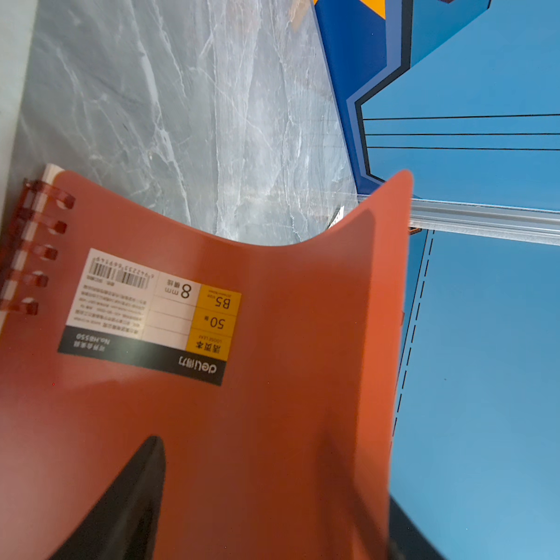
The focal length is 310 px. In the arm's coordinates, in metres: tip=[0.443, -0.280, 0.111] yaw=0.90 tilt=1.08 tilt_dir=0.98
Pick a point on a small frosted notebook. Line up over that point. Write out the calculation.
Small frosted notebook: pixel (174, 416)
Spot straight below the gripper: (247, 452)
Gap right in the image ≈ 0.015 m, ignoring height (the point only appears left of the landing spot because of the viewpoint)
Gap up in the image ≈ -0.021 m, ignoring height (the point only appears above the landing spot because of the viewpoint)
Image right, in the arm's axes = (cos(yaw), sin(yaw)) = (cos(0.90), sin(0.90)) = (0.622, 0.783)
Image up, in the arm's axes = (-sin(yaw), cos(yaw)) = (-0.783, 0.622)
Move = gap right · image right + gap up · image up = 0.015 · (0.622, 0.783) + (-0.021) · (-0.783, 0.622) = (0.026, -0.001) m
New position = tip + move = (0.443, -0.280) + (0.026, -0.001) = (0.469, -0.281) m
Length of the move = √(0.026² + (-0.001)²) = 0.026 m
Lined up already (within 0.02 m)? 0.026 ≥ 0.02, so no
